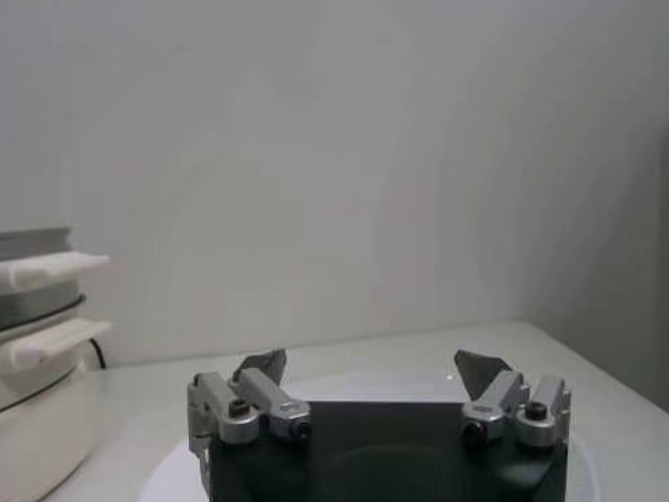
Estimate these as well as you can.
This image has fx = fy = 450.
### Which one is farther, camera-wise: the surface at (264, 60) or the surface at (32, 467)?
The surface at (264, 60)

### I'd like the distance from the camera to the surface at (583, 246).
Approximately 70 cm

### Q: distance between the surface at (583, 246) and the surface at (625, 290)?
Approximately 11 cm

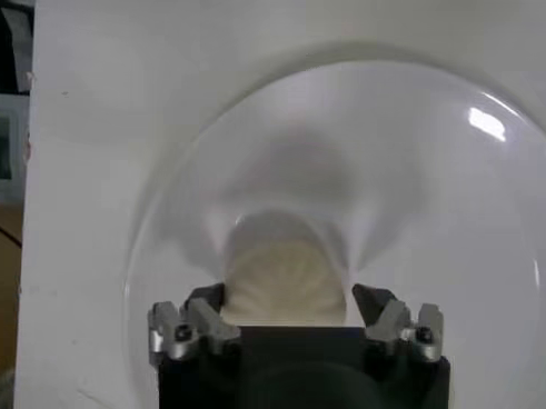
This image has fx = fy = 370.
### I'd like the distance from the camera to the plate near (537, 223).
Approximately 25 cm

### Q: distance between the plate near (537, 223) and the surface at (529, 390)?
Approximately 12 cm

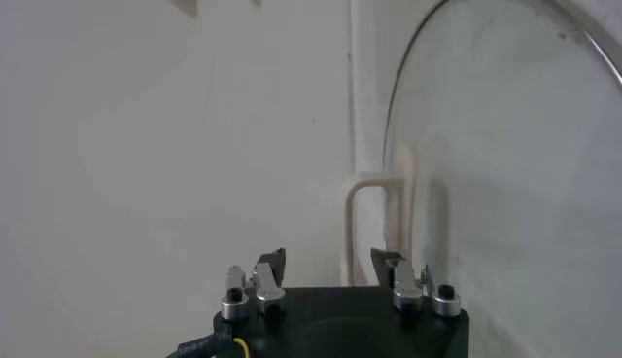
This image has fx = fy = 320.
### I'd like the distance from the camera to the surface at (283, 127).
Approximately 57 cm

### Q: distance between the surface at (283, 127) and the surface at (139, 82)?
Approximately 26 cm

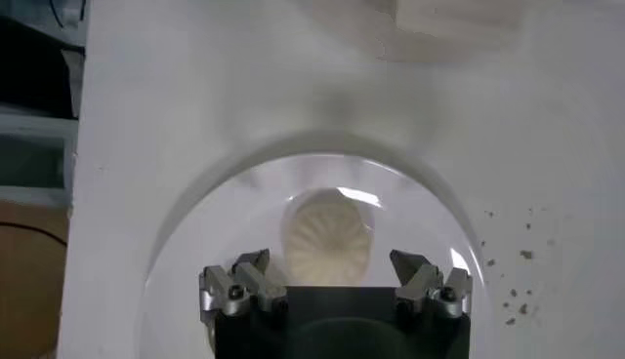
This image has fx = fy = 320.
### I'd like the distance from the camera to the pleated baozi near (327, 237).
Approximately 30 cm

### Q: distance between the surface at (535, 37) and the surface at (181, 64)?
Approximately 36 cm

